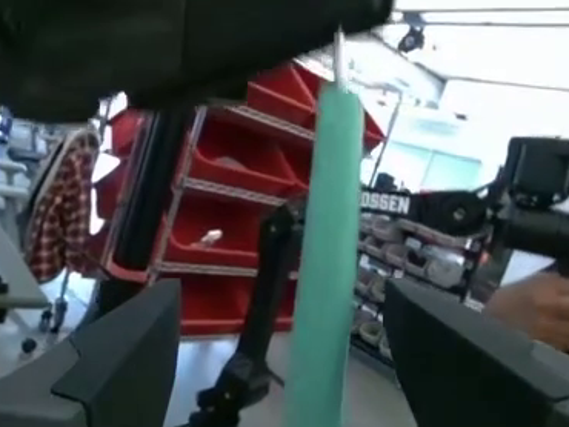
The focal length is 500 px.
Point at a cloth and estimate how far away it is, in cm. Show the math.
Location: (56, 251)
Endpoints: (58, 273), (65, 140)
Span in pixels = sqrt((65 - 58)**2 + (273 - 140)**2) = 133 px
True span ~ 70.0 cm
Distance from the camera = focal length * true span / span in pixels = 500 * 70.0 / 133 = 263.2 cm
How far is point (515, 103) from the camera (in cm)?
411.8
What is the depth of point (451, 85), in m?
4.451
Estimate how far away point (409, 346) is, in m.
0.093
